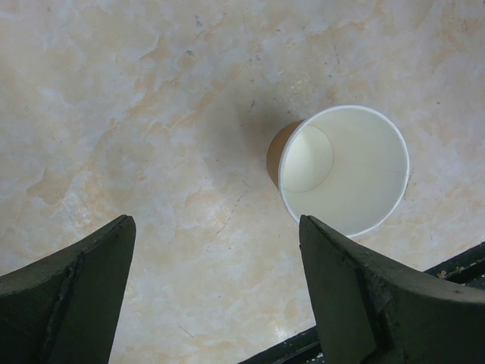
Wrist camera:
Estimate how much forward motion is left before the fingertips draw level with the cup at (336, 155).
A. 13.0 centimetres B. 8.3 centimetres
A. 13.0 centimetres
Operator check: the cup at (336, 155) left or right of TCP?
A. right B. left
A. right
